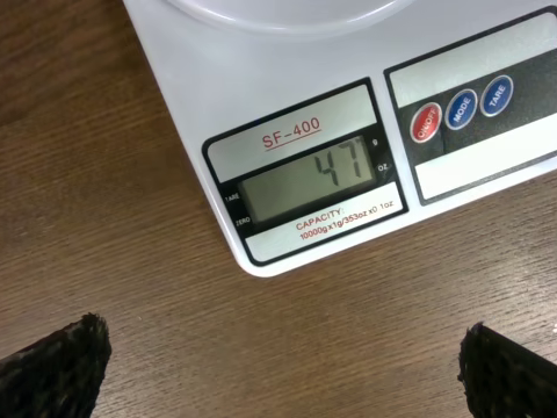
<question>In the hand cam, gripper up or down to aim squarely at the scale at (367, 110)?</question>
<answer>up</answer>
<question>left/right distance from the fingertips to the red button at (426, 120)
[centimeters] Digits only. Use signs: + is right.</question>
<answer>5.3</answer>
<question>Approach-axis distance from fingertips to the scale at (367, 110), please. [centimeters] Digits only.</question>
<answer>7.6</answer>
<question>Still short of the red button at (426, 120) after the jaws advance 4 centimetres straight ahead?</question>
<answer>Yes</answer>
<question>So is the scale at (367, 110) left of the fingers, or right of them?</question>
<answer>right</answer>
<question>In the picture from the camera on the wrist, what's the up/down difference between the red button at (426, 120) and the gripper's direction line in centimeters? Digits only. Use signs: + is down.</question>
<answer>-3.9</answer>
